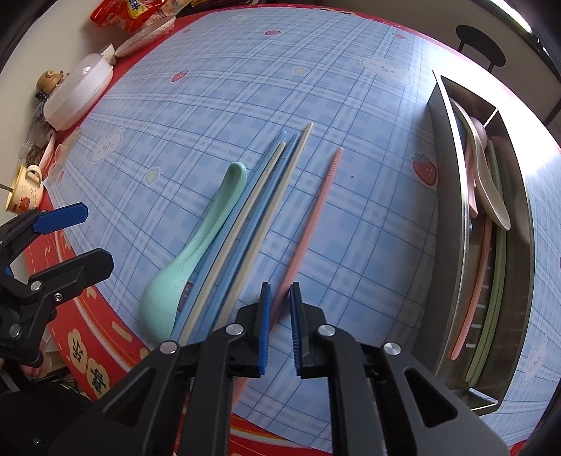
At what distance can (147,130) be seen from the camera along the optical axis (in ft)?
0.638

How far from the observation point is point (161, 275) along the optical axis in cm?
13.0

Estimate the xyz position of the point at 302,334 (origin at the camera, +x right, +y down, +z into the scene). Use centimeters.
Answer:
(0.9, 3.8, 7.6)

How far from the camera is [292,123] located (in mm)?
167

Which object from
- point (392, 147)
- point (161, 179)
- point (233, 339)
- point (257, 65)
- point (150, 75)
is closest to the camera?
point (233, 339)

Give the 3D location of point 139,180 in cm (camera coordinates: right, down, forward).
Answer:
(-13.7, -5.2, 17.5)

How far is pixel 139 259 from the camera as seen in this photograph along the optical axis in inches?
6.01

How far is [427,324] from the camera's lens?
102 millimetres

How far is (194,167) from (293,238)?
0.345 feet

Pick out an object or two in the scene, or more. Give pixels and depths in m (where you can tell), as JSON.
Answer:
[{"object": "white lidded container", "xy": [79, 91]}, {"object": "yellow mug", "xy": [25, 189]}, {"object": "steel utensil tray", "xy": [452, 196], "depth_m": 0.107}, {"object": "cream spoon", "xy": [487, 182]}, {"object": "pink chopstick", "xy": [310, 218], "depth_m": 0.143}, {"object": "mint-green spoon", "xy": [196, 253], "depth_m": 0.140}]

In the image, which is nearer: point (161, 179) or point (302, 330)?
point (302, 330)

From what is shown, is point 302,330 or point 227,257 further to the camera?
point 227,257

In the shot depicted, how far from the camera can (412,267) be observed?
125mm

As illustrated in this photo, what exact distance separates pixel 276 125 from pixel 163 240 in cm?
13.3

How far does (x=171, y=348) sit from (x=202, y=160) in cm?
15.1

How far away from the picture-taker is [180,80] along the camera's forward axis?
21.8 centimetres

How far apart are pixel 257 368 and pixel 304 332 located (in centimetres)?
2.4

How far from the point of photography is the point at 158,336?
0.125 meters
